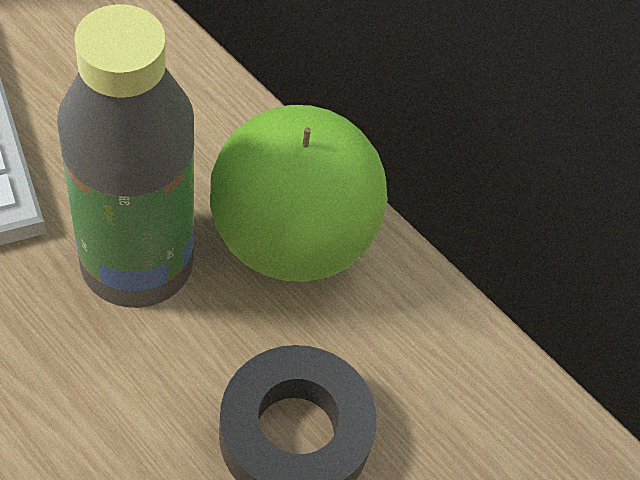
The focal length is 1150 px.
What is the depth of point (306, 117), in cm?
47.1
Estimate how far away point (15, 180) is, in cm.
50.5
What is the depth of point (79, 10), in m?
0.58
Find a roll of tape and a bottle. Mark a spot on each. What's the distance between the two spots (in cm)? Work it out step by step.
Roll of tape: at (310, 384), depth ≈ 46.5 cm
Bottle: at (128, 160), depth ≈ 40.5 cm
Gap in the image plane ≈ 10.8 cm
Depth gap = 46.5 - 40.5 = 6.0 cm
Total distance = √(gap in the image plane² + depth gap²) = √(10.8² + 6.0²) = 12.4 cm
